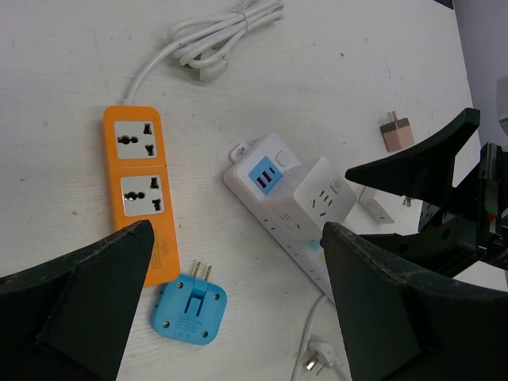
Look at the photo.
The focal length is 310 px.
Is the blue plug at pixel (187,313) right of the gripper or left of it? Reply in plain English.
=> Aligning the TCP with the blue plug at pixel (187,313) requires a shift to the left.
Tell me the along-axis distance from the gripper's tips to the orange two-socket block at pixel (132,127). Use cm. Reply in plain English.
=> Measured along the approach axis, the fingertips are short of the orange two-socket block at pixel (132,127) by 13.6 cm.
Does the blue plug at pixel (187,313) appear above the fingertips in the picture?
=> No.
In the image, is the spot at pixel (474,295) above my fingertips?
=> No.
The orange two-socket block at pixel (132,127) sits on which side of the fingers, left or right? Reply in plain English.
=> To bring the tool in line with the orange two-socket block at pixel (132,127), nudge it left.
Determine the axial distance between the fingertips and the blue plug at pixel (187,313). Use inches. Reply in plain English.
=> To be level with the blue plug at pixel (187,313), the gripper must still advance 0.6 in.
